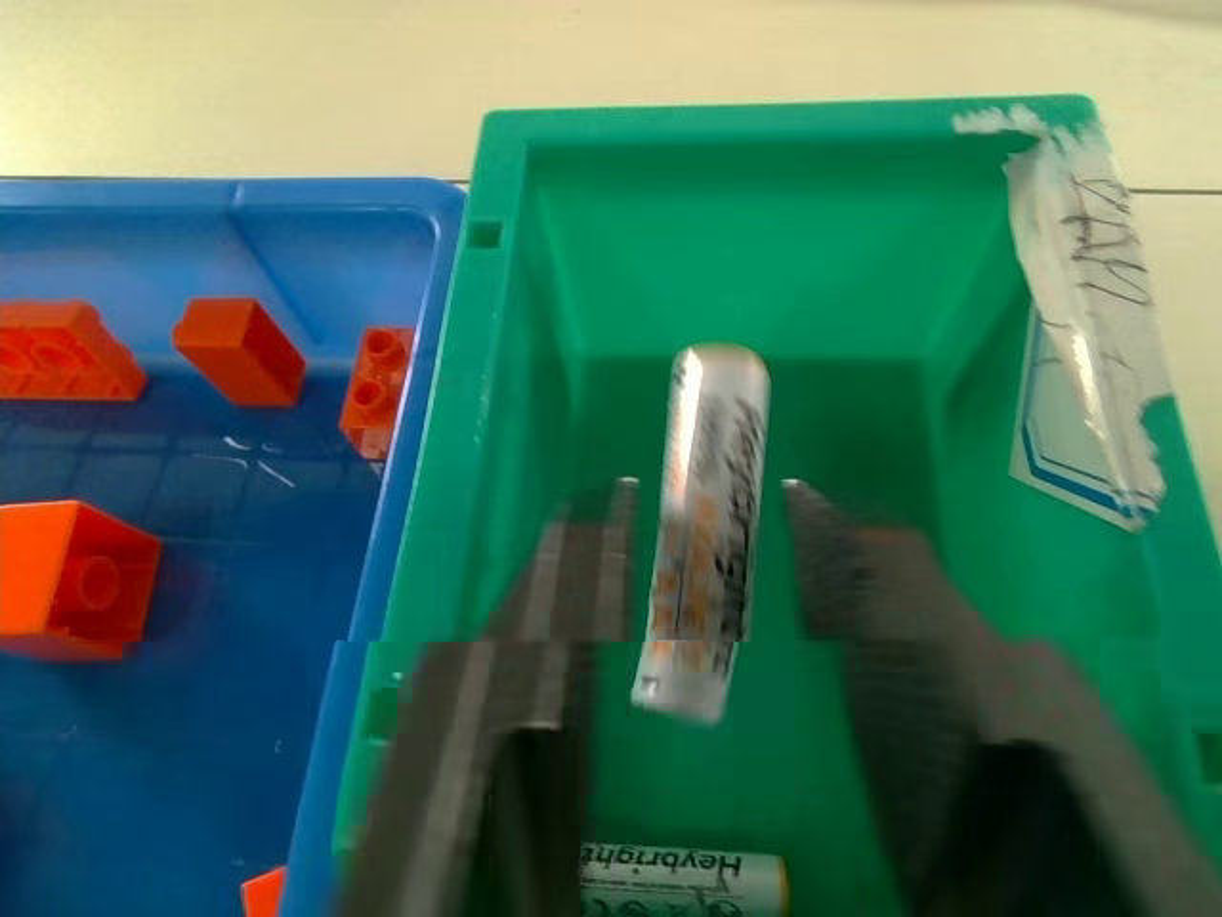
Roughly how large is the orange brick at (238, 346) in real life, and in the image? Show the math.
Real size ≈ 3.9 cm
Edge pixels: (192, 300), (294, 403)
Apparent size = √((294 − 192)² + (403 − 300)²) = 145 px
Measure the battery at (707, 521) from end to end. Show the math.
Real size ≈ 5.8 cm
Edge pixels: (683, 714), (729, 347)
Apparent size = √((729 − 683)² + (714 − 347)²) = 370 px
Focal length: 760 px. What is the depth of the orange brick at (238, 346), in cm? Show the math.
Depth = focal length × real size / apparent size = 760 × 3.9 / 145 = 20.4 cm
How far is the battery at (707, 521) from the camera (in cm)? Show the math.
Depth = focal length × real size / apparent size = 760 × 5.8 / 370 = 11.9 cm
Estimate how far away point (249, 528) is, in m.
0.21
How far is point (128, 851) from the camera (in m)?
0.18
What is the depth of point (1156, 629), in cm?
10.5
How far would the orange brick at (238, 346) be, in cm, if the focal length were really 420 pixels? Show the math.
Depth = focal length × real size / apparent size = 420 × 3.9 / 145 = 11.3 cm
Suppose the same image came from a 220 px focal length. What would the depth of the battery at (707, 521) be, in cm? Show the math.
Depth = focal length × real size / apparent size = 220 × 5.8 / 370 = 3.4 cm
